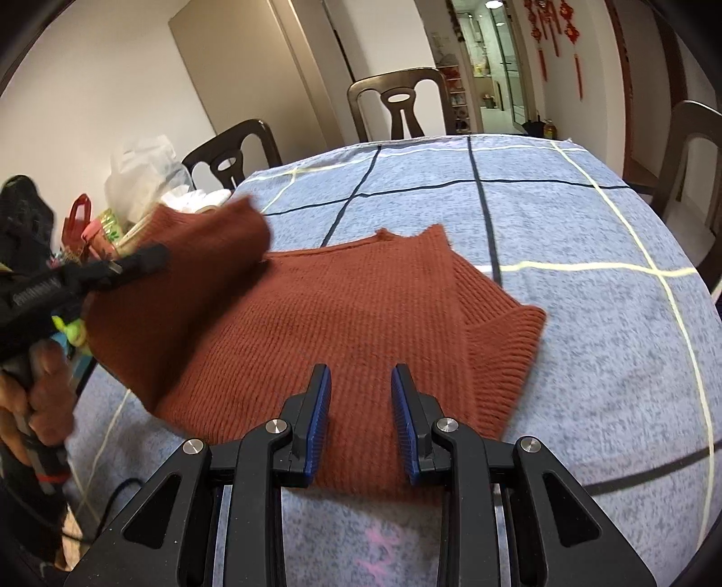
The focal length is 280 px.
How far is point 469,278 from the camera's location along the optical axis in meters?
0.17

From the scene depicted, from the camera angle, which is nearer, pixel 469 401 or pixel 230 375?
pixel 469 401

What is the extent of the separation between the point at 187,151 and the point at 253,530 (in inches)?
54.22

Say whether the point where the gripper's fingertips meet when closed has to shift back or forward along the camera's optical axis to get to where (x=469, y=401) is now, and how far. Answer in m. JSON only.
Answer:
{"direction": "back", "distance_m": 0.019}

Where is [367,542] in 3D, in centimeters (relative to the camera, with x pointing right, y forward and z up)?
(0.5, 9.4, -11.1)

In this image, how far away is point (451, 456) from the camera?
6.9 centimetres

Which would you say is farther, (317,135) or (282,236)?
(317,135)

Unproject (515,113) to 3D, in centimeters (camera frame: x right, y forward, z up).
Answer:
(215.8, 270.1, 261.7)

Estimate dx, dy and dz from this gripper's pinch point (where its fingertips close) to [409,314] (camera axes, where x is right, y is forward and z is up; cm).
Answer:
(2.9, 3.0, 3.0)

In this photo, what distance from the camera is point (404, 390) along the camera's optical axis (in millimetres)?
99

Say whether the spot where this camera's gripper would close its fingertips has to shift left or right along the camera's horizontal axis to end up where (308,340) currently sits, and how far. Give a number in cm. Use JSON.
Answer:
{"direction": "left", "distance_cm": 2.9}

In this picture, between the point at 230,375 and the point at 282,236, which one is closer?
the point at 230,375

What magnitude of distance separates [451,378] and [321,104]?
1.14 meters

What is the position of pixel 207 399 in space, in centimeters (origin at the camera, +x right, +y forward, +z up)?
(-8.8, 13.9, -5.6)

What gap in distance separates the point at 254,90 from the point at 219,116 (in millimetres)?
248

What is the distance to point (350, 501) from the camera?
0.363ft

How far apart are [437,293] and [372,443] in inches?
3.75

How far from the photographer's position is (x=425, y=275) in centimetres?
18.2

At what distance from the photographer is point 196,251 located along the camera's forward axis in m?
0.18

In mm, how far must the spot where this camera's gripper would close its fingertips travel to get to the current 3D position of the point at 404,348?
30

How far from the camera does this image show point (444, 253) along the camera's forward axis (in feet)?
0.62

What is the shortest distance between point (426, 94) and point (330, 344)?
121.6 cm

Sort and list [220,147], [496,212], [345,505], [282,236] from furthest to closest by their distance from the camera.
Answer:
[220,147], [282,236], [496,212], [345,505]

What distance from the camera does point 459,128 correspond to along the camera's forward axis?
99.08 inches

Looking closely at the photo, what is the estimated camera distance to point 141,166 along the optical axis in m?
0.62

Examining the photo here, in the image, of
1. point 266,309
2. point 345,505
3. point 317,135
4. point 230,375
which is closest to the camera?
point 345,505

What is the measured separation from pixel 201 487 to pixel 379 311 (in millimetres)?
133
